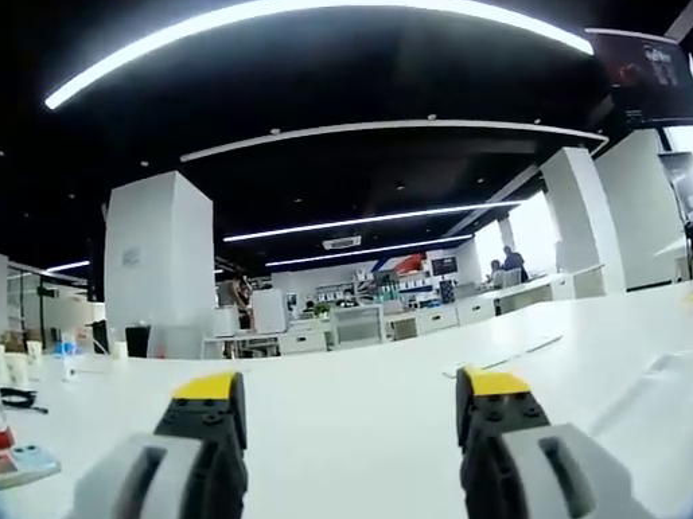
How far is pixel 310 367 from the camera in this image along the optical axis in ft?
2.624

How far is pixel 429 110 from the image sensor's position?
283.2cm

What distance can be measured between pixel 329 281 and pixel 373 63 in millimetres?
3821

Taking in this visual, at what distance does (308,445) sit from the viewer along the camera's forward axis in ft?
0.943

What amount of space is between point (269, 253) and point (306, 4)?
14.684ft

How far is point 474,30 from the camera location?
66.83 inches

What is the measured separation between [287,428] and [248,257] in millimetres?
5191

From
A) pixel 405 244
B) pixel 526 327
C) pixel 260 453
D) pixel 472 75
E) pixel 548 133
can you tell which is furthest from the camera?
pixel 405 244

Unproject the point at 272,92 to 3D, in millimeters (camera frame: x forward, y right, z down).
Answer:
(2258, -699, -1557)

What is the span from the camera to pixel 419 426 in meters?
0.299

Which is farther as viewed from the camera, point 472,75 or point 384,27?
point 472,75

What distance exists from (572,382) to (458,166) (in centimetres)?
429.1

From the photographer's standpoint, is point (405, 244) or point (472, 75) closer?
point (472, 75)

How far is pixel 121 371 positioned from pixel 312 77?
2577mm

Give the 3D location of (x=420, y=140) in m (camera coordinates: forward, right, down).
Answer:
(3.278, 0.939, -1.495)

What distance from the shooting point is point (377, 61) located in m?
2.089

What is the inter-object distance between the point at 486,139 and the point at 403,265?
2742 millimetres

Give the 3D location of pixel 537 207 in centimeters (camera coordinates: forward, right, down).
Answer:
(494.2, 404.5, -103.4)

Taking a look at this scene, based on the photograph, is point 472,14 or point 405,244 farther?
point 405,244

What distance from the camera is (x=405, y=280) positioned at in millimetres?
5184

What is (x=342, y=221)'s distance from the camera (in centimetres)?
521.6

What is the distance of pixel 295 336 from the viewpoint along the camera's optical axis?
2.367 metres

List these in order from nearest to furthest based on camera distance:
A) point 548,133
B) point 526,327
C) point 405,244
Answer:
point 526,327, point 548,133, point 405,244
